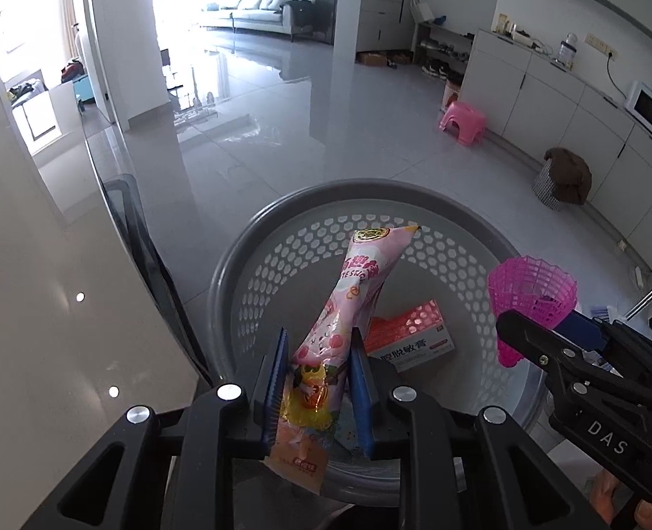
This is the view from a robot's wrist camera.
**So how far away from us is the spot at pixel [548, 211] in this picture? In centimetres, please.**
Roughly 147.5 centimetres from the viewpoint.

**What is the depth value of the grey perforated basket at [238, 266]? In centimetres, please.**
The camera is 21.1 centimetres from the grey perforated basket at [238, 266].

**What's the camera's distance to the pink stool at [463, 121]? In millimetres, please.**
Roughly 1767 millimetres.

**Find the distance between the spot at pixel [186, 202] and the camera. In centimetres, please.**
The spot at pixel [186, 202] sits about 129.0 centimetres away.

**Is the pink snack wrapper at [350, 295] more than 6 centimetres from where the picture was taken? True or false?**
true

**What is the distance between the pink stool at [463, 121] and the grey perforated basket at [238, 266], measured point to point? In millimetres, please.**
Somewhere around 2115 millimetres.

